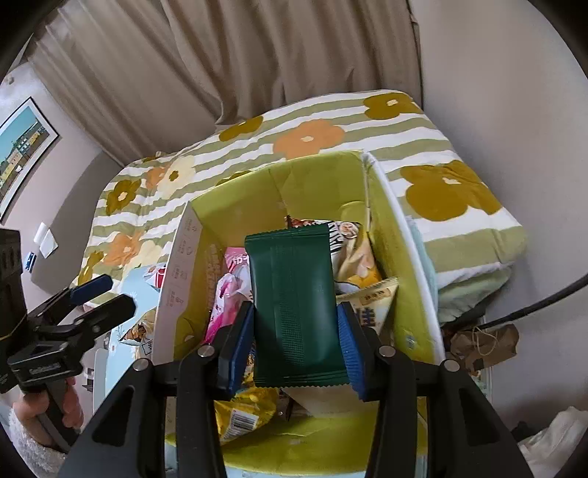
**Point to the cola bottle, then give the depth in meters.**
no cola bottle in view

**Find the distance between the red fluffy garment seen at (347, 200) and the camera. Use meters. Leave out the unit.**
not in view

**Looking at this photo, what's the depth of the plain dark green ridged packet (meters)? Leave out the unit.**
0.116

